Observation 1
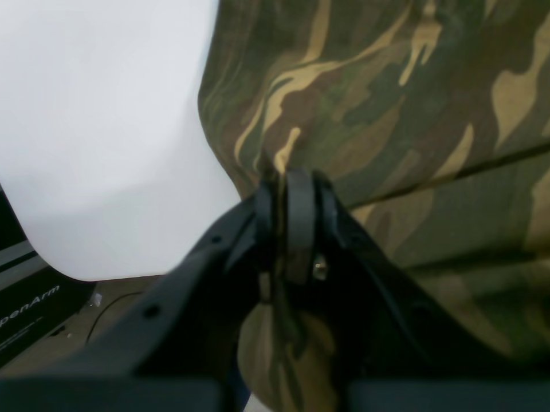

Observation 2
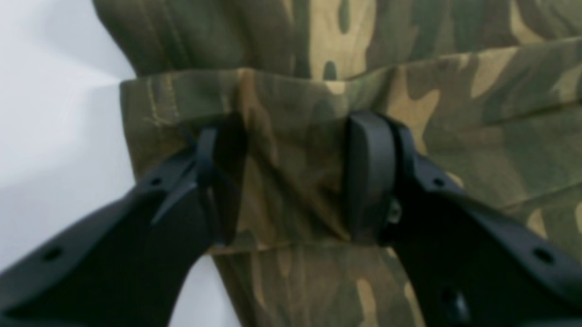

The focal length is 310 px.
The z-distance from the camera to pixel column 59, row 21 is 11.0 centimetres.
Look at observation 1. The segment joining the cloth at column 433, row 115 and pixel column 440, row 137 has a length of 1.1 centimetres.
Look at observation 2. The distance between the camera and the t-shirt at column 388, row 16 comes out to 10.9 centimetres.
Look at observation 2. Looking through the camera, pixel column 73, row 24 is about 11.0 centimetres away.
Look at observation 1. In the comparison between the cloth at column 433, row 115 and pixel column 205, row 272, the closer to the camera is pixel column 205, row 272.
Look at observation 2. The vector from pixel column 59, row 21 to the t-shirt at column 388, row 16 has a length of 11.7 centimetres.
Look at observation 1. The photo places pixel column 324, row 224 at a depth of 9.3 centimetres.
